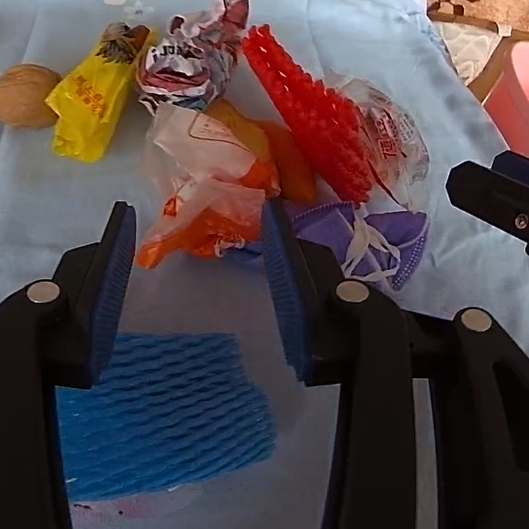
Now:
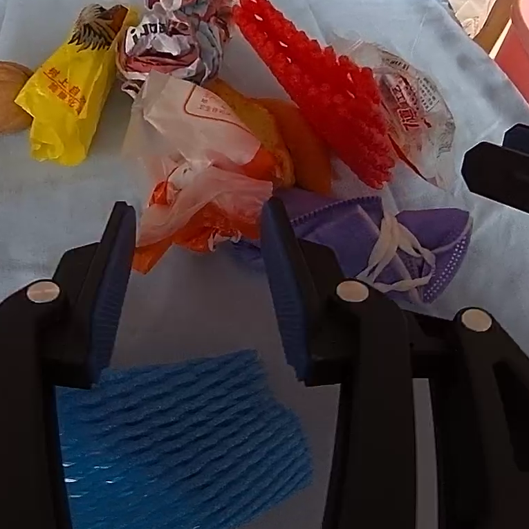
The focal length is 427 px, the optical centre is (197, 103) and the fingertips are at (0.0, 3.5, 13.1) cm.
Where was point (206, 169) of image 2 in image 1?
[207, 181]
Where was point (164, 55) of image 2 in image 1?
[178, 74]
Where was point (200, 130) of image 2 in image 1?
[203, 150]
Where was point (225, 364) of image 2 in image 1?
[205, 341]
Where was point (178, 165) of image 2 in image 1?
[185, 182]
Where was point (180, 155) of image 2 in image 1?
[186, 172]
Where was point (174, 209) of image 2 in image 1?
[180, 215]
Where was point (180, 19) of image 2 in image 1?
[195, 44]
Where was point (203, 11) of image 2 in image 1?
[216, 38]
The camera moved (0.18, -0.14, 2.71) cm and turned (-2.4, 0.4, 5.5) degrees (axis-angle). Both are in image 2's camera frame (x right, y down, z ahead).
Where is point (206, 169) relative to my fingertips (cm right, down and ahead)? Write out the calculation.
Match in image 1: (207, 181)
Lens distortion: small
Without the rotation = (207, 181) rotated by (2.4, -0.4, -5.5) degrees = (210, 161)
Shift in y = 161 − 169 = -8 px, too small to triangulate
Depth ≈ 13.6 cm
Right of the camera = (x − centre x) × depth / focal length = (206 − 197) × 13.6 / 427 = 0.3 cm
Down from the camera = (y − centre y) × depth / focal length = (169 − 103) × 13.6 / 427 = 2.1 cm
Offset = (right, down, depth) − fingertips = (0.3, 2.1, 13.6) − (0.0, 3.5, 13.1) = (0.3, -1.4, 0.5) cm
If I closed now, would that point be between the fingertips? maybe
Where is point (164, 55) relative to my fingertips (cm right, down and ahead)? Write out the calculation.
Match in image 1: (178, 74)
Lens distortion: small
Without the rotation = (178, 74) rotated by (2.4, -0.4, -5.5) degrees = (171, 58)
Shift in x = 171 − 164 = 7 px, too small to triangulate
Depth ≈ 18.1 cm
Right of the camera = (x − centre x) × depth / focal length = (164 − 197) × 18.1 / 427 = -1.4 cm
Down from the camera = (y − centre y) × depth / focal length = (55 − 103) × 18.1 / 427 = -2.0 cm
Offset = (right, down, depth) − fingertips = (-1.4, -2.0, 18.1) − (0.0, 3.5, 13.1) = (-1.4, -5.5, 5.0) cm
If I closed now, would that point be between the fingertips? no
